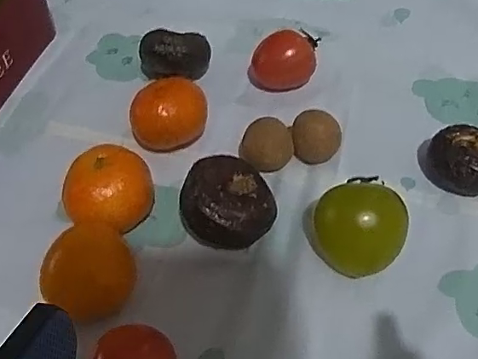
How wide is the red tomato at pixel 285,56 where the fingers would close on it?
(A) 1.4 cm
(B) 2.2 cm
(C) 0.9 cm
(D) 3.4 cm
(D)
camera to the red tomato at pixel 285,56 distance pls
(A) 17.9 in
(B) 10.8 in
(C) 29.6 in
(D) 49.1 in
(B)
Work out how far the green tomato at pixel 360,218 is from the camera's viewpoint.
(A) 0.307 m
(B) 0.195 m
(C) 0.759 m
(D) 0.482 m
(B)
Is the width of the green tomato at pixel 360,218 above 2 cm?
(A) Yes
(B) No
(A)
